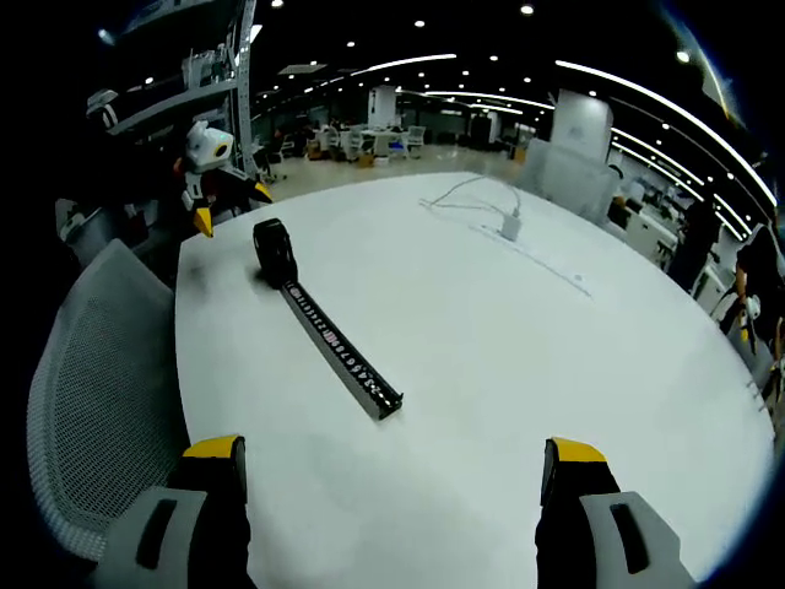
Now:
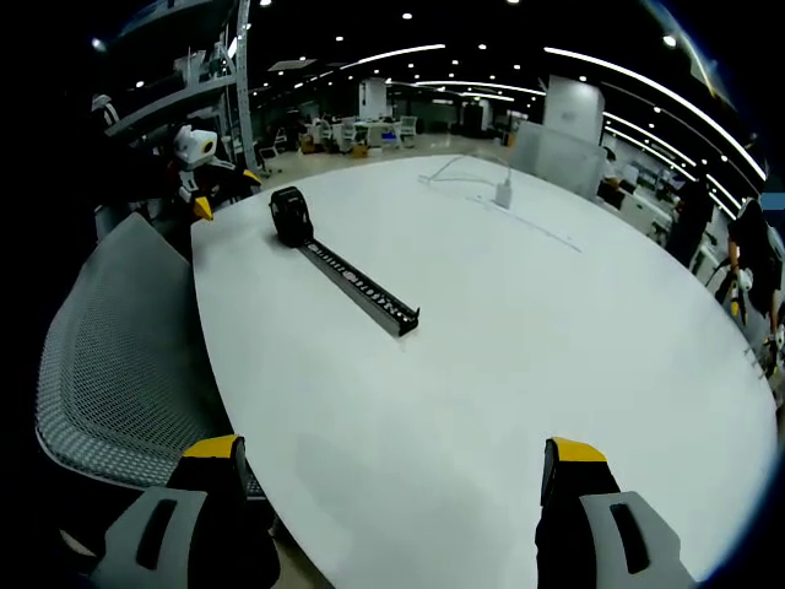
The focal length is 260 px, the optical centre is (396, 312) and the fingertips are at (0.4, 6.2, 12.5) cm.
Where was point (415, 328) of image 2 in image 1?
[398, 410]
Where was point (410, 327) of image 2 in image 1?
[392, 409]
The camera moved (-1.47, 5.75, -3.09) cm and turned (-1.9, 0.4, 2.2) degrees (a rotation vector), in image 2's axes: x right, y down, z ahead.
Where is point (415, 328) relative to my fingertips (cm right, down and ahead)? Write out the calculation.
Same point in image 1: (398, 410)
Lens distortion: small
Without the rotation = (398, 410) rotated by (1.9, -0.4, -2.2) degrees = (400, 400)
Parallax in y = 400 - 328 = 72 px
Pixels from centre = 400 - 312 = 88 px
Depth = (focal length * move down - pixels from centre * move ahead) / parallax = (260 * 5.75 - 88 * (-3.09)) / 72 = (1495 - (-271.92)) / 72 = 1766.92 / 72 = 24.5 cm
Right of the camera = (x - centre x) * depth / focal length = (415 - 396) * 24.5 / 260 = 1.8 cm
Down from the camera = (y - centre y) * depth / focal length = (328 - 312) * 24.5 / 260 = 1.5 cm
Offset = (right, down, depth) - fingertips = (1.8, 1.5, 24.5) - (0.4, 6.2, 12.5) = (1.4, -4.7, 12.0) cm
Between the fingers? no
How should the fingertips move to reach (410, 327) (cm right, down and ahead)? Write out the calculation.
Same point in image 1: (392, 409)
Lens distortion: small
Without the rotation = (392, 409) rotated by (1.9, -0.4, -2.2) degrees = (394, 399)
Parallax in y = 399 - 327 = 72 px
Pixels from centre = 399 - 312 = 87 px
Depth = (focal length * move down - pixels from centre * move ahead) / parallax = (260 * 5.75 - 87 * (-3.09)) / 72 = (1495 - (-268.83)) / 72 = 1763.83 / 72 = 24.5 cm
Right of the camera = (x - centre x) * depth / focal length = (410 - 396) * 24.5 / 260 = 1.3 cm
Down from the camera = (y - centre y) * depth / focal length = (327 - 312) * 24.5 / 260 = 1.4 cm
Offset = (right, down, depth) - fingertips = (1.3, 1.4, 24.5) - (0.4, 6.2, 12.5) = (0.9, -4.8, 12.0) cm
Between the fingers? no
